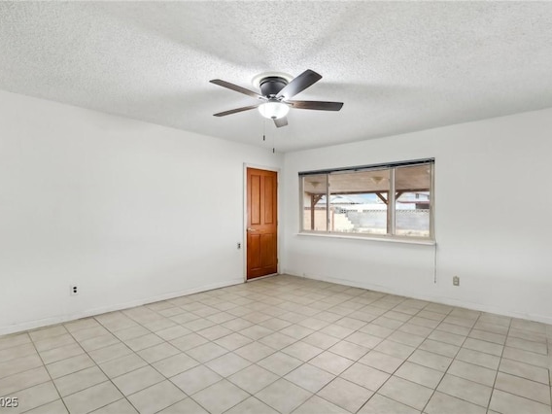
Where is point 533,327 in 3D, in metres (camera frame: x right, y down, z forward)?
(2.80, 1.32, 3.29)

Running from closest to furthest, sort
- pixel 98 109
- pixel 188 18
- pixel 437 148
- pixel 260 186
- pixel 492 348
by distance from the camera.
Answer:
pixel 188 18, pixel 492 348, pixel 98 109, pixel 437 148, pixel 260 186

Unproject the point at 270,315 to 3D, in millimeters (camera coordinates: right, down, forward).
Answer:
(-67, 1331, 3687)

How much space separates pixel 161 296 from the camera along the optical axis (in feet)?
13.9

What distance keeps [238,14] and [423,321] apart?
141 inches

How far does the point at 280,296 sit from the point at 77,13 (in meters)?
3.87

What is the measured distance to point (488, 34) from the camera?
1.97 metres

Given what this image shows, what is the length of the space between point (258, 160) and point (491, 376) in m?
4.37

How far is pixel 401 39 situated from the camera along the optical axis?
2037 mm

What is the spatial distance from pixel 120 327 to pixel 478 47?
13.6ft

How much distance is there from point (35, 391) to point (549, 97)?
205 inches

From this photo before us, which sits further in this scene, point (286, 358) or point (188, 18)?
point (286, 358)

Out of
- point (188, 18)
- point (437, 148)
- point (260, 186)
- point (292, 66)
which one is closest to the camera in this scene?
point (188, 18)

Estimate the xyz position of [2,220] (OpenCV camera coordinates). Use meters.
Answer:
(-2.76, 0.13, 3.00)

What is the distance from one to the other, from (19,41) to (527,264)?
5.30m

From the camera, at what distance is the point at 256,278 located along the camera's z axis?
18.2 ft

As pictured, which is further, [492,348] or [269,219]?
[269,219]

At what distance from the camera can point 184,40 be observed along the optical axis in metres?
2.07

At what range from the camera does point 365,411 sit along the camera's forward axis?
6.37ft

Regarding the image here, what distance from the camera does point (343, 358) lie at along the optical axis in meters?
2.64

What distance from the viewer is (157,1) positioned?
5.53 ft

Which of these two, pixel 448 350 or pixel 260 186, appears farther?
pixel 260 186

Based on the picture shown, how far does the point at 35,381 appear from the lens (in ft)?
7.39
